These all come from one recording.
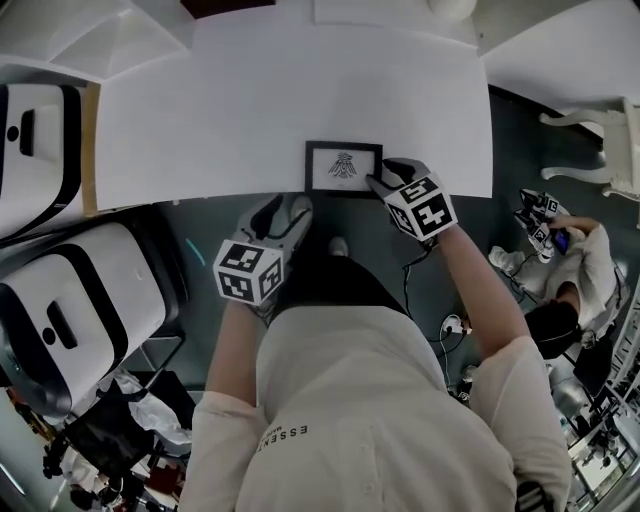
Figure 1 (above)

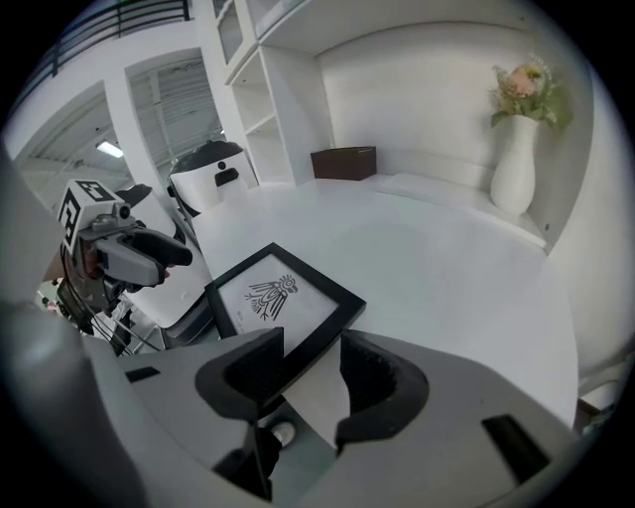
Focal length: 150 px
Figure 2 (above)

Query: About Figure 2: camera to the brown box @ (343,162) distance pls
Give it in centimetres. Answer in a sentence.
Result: The distance from the camera to the brown box @ (343,162) is 42.6 cm.
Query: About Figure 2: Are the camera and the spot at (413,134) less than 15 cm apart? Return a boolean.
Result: false
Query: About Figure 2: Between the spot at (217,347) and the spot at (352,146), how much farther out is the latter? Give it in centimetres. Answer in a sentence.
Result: The front-to-back separation from the spot at (217,347) back to the spot at (352,146) is 42.7 cm.
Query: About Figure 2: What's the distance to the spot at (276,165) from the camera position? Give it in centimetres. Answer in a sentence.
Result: Seen from the camera, the spot at (276,165) lies at a depth of 67.2 cm.
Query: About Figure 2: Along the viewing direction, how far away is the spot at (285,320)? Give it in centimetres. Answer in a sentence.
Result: The camera sees the spot at (285,320) at a depth of 13.1 cm.
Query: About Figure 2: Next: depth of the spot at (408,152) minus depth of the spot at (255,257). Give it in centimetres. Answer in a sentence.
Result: Behind the spot at (255,257), at a greater camera distance, sits the spot at (408,152), by 18.5 cm.
